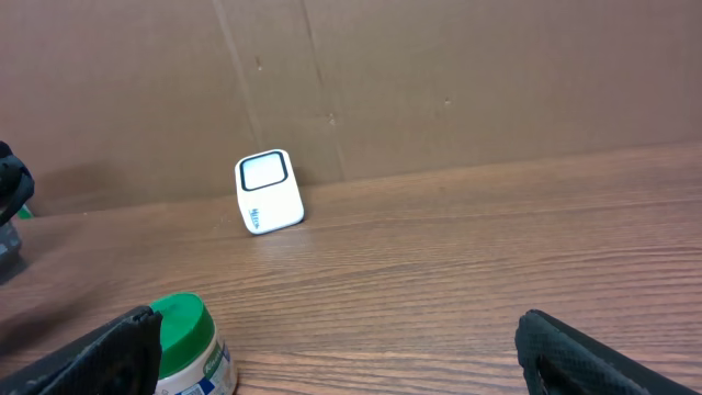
the jar seen at (199, 369) sideways correction:
left: 10.8 centimetres
fingertip plane to the jar seen at (199, 369):
10.7 centimetres
tool-frame up/down offset to the jar seen at (199, 369):
down: 14.8 centimetres
